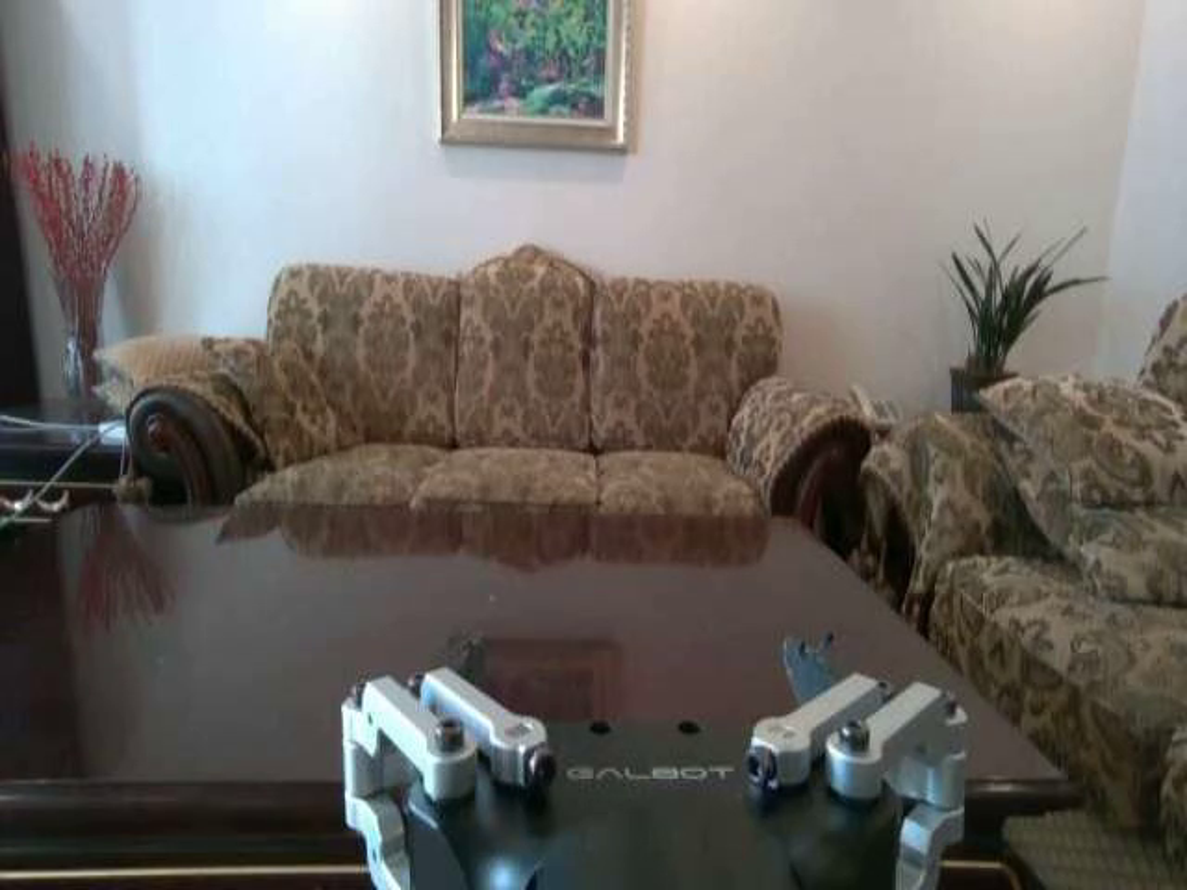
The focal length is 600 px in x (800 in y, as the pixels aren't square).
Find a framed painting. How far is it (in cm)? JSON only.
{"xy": [533, 69], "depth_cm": 256.4}
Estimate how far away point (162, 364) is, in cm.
218.1
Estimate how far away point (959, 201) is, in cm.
269.9
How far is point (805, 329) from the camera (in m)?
2.754
